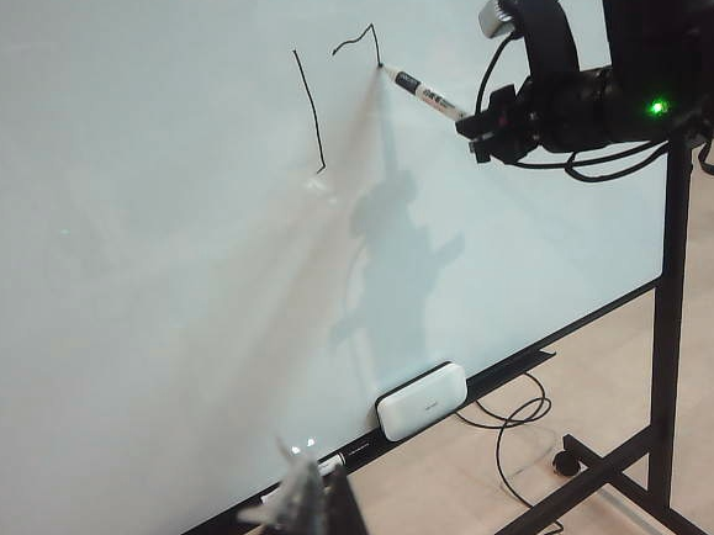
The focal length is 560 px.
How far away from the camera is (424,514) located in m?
1.429

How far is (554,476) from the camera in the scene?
4.727 feet

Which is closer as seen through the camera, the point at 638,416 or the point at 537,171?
the point at 537,171

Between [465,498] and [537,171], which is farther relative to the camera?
[465,498]

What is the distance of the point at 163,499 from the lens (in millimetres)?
628

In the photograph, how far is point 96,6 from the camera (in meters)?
0.457

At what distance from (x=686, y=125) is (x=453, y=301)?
0.410 metres

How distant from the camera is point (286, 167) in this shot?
571 mm

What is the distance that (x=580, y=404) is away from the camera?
1636 mm

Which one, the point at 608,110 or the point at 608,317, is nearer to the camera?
the point at 608,110

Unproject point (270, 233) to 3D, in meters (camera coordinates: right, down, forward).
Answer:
(-0.090, -0.035, 0.585)

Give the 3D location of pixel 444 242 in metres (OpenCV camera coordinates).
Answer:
(0.109, -0.032, 0.692)

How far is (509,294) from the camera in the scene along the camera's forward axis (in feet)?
2.541

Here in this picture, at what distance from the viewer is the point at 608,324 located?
1.939 m

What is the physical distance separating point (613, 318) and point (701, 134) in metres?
1.754

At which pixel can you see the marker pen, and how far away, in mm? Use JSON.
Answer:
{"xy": [427, 94], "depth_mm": 555}

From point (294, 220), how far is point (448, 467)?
1173 mm

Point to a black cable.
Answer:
(516, 418)

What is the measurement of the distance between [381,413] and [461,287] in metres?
0.192
